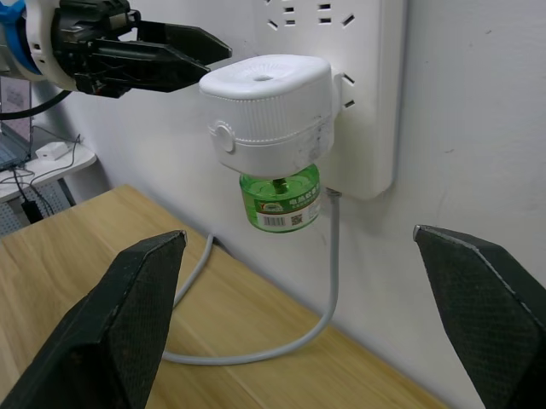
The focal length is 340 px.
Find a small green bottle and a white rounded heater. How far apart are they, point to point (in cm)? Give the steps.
Small green bottle: at (281, 204), depth ≈ 17.2 cm
White rounded heater: at (270, 110), depth ≈ 13.5 cm
Offset in the image plane ≈ 3.9 cm
Depth offset = 17.2 − 13.5 = 3.7 cm
Straight-line distance = √(offset in the image plane² + depth offset²) = √(3.9² + 3.7²) = 5.4 cm
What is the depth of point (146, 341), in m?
0.073
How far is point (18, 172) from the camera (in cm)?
80.5
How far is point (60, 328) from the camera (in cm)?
6.1
